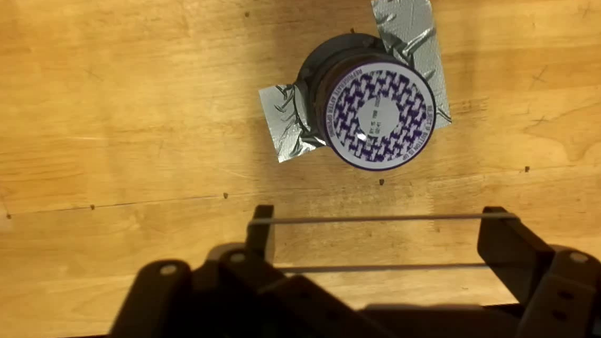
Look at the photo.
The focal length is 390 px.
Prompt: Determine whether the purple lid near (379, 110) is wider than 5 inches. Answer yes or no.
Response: no

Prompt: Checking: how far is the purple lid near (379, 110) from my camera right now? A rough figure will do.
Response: approx. 9 inches

